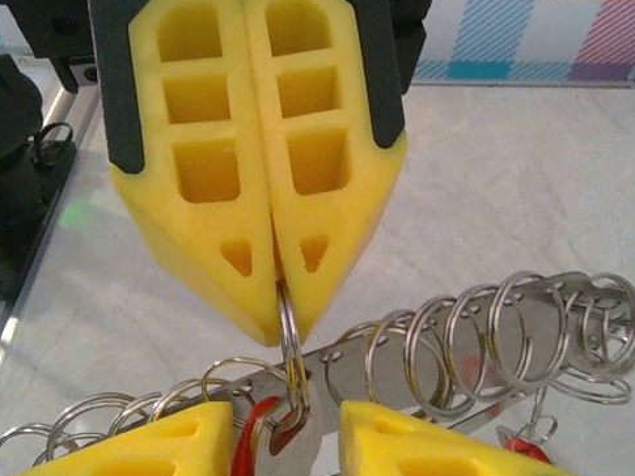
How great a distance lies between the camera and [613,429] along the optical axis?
362 millimetres

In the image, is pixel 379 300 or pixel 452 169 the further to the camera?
pixel 452 169

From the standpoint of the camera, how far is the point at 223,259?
0.085 meters

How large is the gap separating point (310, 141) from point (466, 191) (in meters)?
0.457

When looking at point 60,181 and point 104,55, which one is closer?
point 104,55

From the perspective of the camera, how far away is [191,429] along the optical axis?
0.080 m

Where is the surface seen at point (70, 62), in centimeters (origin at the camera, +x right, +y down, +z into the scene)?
(-6.6, -4.7, 13.2)

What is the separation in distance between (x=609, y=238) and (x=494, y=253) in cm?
11.4

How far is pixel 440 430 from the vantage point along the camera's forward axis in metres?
0.078

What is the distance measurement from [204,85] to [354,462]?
2.54 inches

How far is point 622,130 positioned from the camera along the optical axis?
0.607 meters

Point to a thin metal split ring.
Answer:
(288,319)

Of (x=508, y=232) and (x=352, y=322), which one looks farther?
(x=508, y=232)

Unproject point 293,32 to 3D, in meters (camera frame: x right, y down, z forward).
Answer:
(-0.004, -0.038, 0.093)

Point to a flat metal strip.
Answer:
(390, 358)

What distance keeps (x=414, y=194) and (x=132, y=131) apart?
447mm

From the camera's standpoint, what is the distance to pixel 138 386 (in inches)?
14.00

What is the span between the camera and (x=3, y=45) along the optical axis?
64.6cm

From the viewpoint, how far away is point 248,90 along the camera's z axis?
0.283 ft
